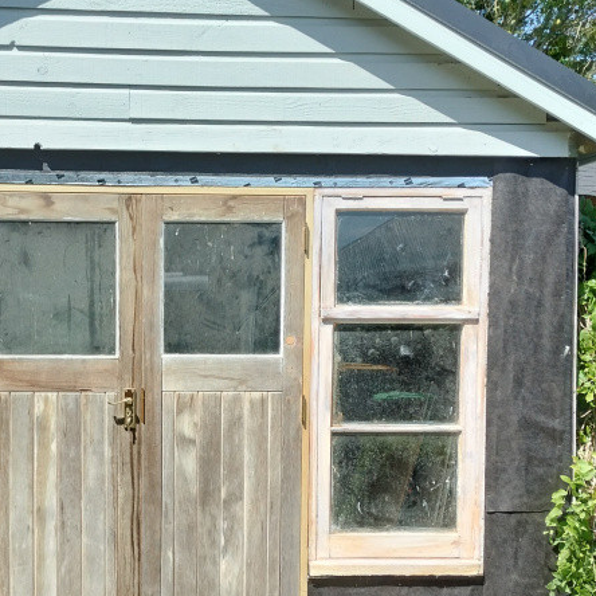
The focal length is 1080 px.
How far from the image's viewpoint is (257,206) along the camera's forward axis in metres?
5.18

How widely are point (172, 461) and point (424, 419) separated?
4.09ft

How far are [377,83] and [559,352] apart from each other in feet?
5.07

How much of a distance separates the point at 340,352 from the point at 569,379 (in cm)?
112

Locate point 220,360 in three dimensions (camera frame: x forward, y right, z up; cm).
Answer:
(512, -37, -30)

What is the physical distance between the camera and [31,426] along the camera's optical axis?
4.99 m

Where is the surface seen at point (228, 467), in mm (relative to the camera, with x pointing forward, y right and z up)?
(5128, -329, -811)

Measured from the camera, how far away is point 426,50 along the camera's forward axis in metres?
5.25

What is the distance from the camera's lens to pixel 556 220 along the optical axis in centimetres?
536

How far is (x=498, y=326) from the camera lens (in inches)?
209

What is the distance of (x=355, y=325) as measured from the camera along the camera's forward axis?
524 centimetres

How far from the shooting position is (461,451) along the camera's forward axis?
17.4 ft

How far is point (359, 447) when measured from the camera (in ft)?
17.2

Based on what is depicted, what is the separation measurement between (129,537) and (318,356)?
125 cm

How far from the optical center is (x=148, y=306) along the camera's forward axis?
508cm

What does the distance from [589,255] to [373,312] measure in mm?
1157

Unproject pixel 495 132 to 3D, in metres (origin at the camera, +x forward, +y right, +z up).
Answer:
(5.31, 0.92, 0.77)

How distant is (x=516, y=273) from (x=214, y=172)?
152cm
